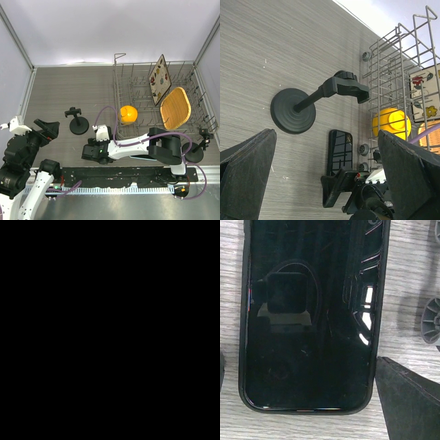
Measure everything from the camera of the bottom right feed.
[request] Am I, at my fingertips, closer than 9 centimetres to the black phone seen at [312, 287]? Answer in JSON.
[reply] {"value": true}
